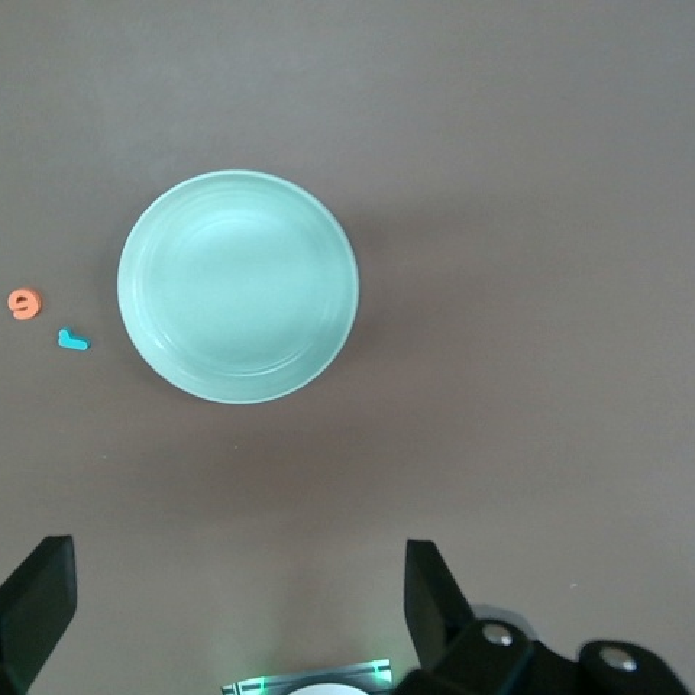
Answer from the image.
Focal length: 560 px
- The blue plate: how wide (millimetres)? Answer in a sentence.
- The width across the blue plate works out to 199 millimetres.
